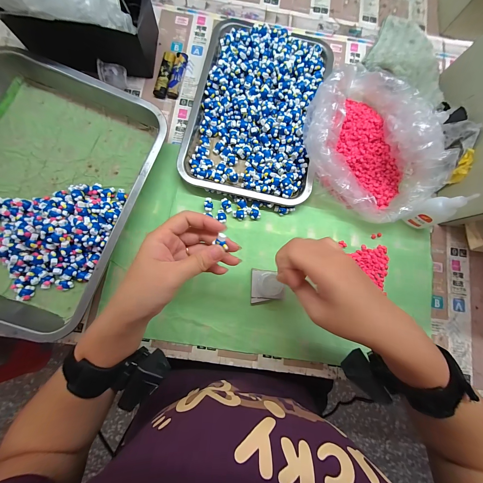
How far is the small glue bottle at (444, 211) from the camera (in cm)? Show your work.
Edges: (405, 222), (479, 194)
Real size ≈ 11.4 cm
Apparent size = √((479 − 405)² + (222 − 194)²) = 79 px
Focal length ≈ 210 px
Depth = focal length × real size / apparent size = 210 × 11.4 / 79 = 30.3 cm
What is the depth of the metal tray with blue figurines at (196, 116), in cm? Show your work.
Edges: (296, 34), (254, 200)
Real size ≈ 27.7 cm
Apparent size = √((296 − 254)² + (200 − 34)²) = 171 px
Depth = focal length × real size / apparent size = 210 × 27.7 / 171 = 34.0 cm
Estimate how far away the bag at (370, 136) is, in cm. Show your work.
Edges: (317, 90), (442, 186)
Real size ≈ 23.6 cm
Apparent size = √((442 − 317)² + (186 − 90)²) = 158 px
Depth = focal length × real size / apparent size = 210 × 23.6 / 158 = 31.4 cm
